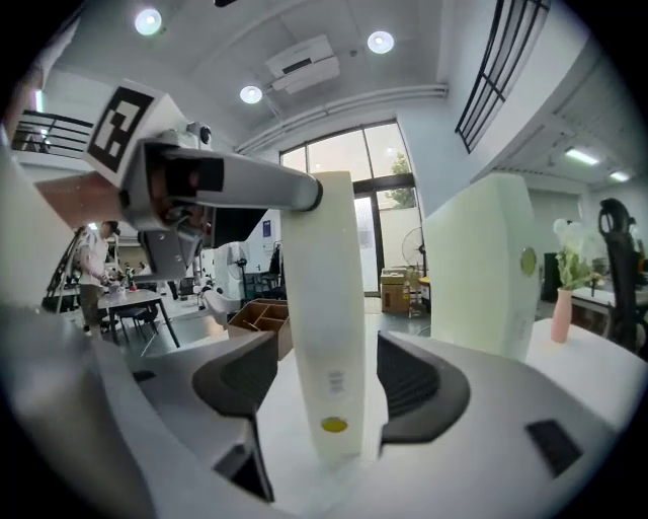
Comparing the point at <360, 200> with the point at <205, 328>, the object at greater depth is the point at <360, 200>.
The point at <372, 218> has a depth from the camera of 3.31 m.
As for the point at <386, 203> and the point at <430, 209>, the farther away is the point at <386, 203>.
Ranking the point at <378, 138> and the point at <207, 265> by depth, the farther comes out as the point at <207, 265>.
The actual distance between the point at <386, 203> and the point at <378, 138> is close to 1.80 m.
